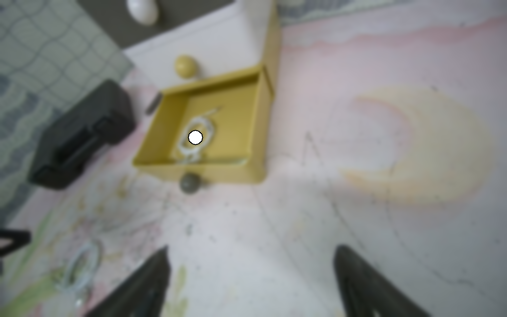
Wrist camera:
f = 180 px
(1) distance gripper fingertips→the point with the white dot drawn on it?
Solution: 26.8 centimetres
